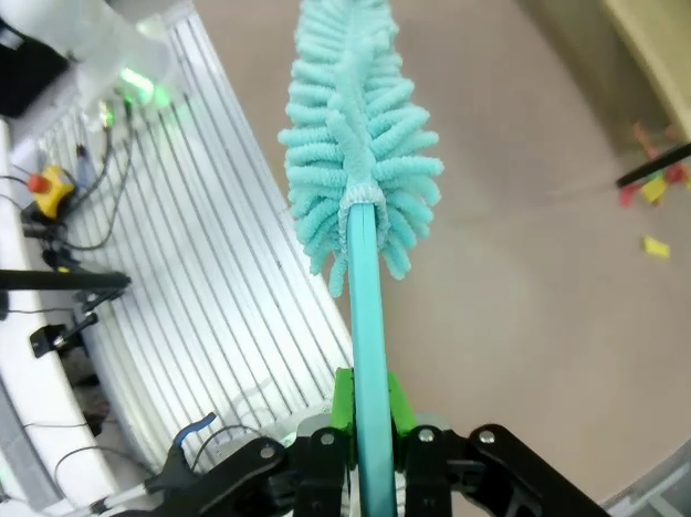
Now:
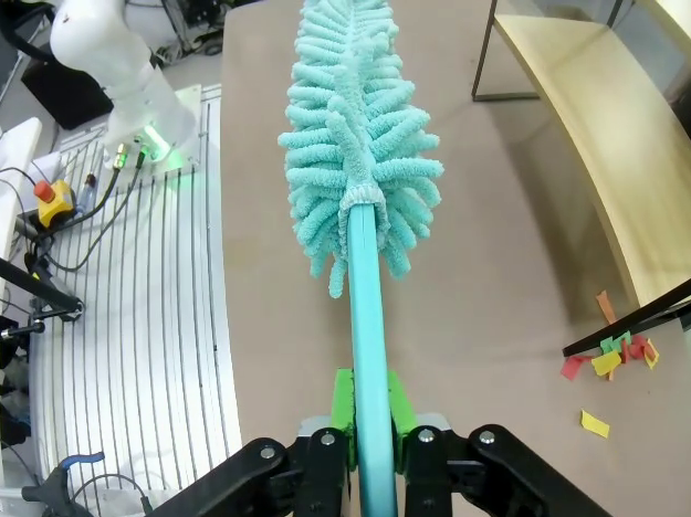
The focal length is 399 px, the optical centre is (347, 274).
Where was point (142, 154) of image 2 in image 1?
[127, 103]
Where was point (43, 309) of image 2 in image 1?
[89, 299]
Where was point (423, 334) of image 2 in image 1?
[494, 192]
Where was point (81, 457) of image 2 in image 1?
[194, 426]
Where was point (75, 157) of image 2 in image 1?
[54, 137]
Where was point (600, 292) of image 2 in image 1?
[634, 123]
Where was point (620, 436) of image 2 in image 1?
[682, 255]
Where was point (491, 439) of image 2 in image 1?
on the gripper
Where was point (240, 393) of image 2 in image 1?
[339, 300]
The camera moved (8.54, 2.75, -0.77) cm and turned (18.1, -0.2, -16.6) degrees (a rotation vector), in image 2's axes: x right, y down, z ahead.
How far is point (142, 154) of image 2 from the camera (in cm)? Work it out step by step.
Same point in image 1: (127, 103)
Lens distortion: too large to triangulate
Estimated depth ≈ 68.5 cm
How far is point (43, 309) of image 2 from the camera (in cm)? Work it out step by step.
Same point in image 1: (89, 299)
Lens distortion: too large to triangulate
Estimated depth ≈ 54.8 cm
